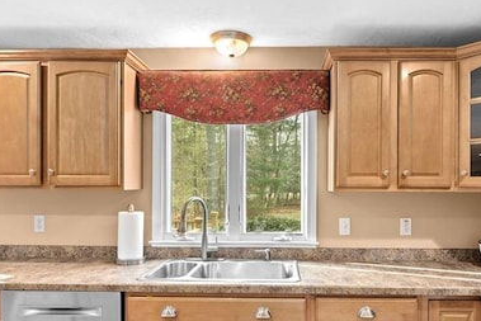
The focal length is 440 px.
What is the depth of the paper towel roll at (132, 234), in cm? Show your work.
Endpoints: (131, 205), (130, 263)
Physical size ≈ 34.4 cm
Size in pixels = √((131 − 130)² + (263 − 205)²) = 58 px
Depth = focal length × physical size ÷ size in pixels = 440 × 34.4 ÷ 58 = 261.0 cm
